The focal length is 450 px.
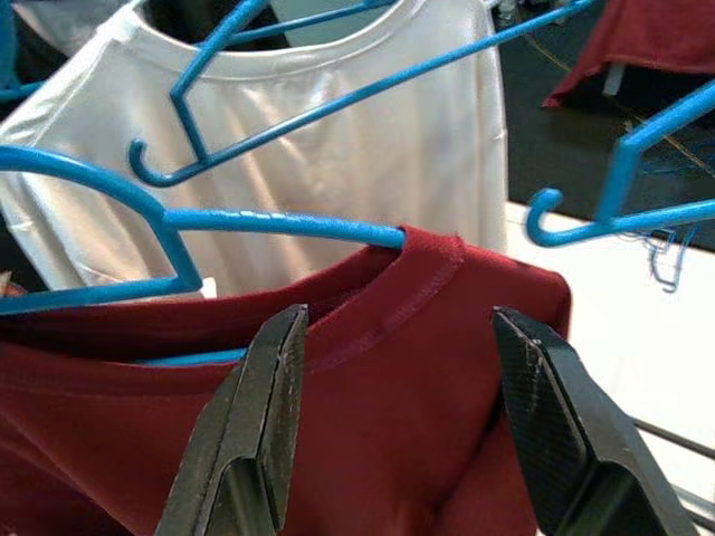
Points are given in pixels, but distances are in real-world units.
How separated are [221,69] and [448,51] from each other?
0.600 feet

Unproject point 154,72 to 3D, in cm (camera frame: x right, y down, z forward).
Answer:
(-13.4, -12.4, 29.3)

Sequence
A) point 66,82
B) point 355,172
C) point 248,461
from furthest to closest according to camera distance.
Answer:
point 355,172 > point 66,82 > point 248,461

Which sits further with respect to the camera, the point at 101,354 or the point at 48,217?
the point at 48,217

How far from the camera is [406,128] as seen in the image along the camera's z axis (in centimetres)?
40.2

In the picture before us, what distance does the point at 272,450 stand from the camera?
0.241 ft

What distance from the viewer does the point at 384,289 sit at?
0.503 ft

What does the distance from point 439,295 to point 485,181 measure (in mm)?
324

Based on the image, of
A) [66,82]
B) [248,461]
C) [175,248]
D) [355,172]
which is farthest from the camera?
[355,172]

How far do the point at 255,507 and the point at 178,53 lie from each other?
298 millimetres

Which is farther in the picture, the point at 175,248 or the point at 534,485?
the point at 175,248

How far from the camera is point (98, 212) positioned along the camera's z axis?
12.52 inches

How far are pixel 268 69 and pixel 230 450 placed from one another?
30.8 cm

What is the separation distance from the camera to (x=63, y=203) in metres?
0.30

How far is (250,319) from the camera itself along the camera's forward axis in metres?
0.16

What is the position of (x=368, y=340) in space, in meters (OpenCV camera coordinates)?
(0.003, 0.027, 0.157)

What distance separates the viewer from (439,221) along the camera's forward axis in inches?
18.48

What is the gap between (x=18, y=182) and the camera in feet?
0.92

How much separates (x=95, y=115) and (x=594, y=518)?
0.33m

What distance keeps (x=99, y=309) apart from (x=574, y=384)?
0.15 metres

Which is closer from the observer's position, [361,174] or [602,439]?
[602,439]

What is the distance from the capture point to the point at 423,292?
0.508 feet

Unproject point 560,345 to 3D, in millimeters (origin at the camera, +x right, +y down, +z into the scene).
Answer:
(39, 16, 86)
